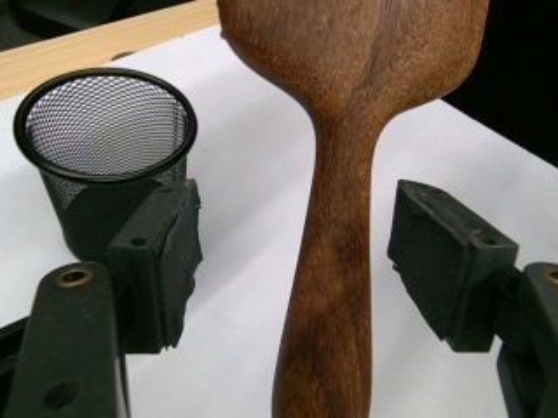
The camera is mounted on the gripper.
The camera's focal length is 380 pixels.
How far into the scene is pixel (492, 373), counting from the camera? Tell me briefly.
Roughly 26.6 cm.
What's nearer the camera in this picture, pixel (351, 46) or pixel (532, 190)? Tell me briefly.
It's pixel (351, 46).
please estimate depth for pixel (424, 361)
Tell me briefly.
The depth is 26.1 cm.
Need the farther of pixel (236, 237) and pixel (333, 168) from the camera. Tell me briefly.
Pixel (236, 237) lies farther out.
